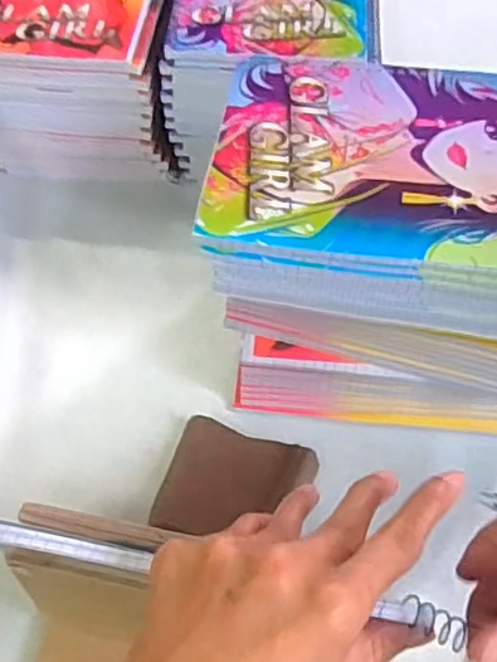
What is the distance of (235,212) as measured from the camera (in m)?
0.37

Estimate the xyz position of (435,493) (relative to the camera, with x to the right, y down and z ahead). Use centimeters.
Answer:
(7.2, 6.3, 27.0)

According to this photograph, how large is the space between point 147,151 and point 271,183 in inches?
9.57

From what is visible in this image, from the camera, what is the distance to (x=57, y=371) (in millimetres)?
506

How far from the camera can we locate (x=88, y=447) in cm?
46.7

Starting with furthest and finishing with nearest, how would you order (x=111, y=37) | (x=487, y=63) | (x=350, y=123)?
(x=487, y=63) > (x=111, y=37) > (x=350, y=123)

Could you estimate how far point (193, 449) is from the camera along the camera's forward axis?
0.45m

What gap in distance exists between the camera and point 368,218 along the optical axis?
36.4cm

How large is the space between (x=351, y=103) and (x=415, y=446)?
0.22 metres

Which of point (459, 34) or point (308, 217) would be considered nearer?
point (308, 217)

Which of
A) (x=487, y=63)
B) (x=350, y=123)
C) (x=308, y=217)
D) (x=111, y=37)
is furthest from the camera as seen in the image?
(x=487, y=63)

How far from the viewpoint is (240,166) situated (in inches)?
15.22

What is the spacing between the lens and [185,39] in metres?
0.54

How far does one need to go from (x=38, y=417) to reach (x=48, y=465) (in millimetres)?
40

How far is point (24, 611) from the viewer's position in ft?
1.27

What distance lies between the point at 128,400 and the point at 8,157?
0.26m

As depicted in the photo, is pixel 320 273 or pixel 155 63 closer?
pixel 320 273

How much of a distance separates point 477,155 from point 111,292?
11.26 inches

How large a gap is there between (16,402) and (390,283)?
0.27 m

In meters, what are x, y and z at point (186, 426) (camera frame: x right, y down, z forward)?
(-0.041, 0.064, 0.466)

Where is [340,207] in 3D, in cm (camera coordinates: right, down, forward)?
(4.6, -6.2, 36.9)

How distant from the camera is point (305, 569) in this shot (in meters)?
0.23

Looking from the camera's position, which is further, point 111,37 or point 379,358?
point 111,37
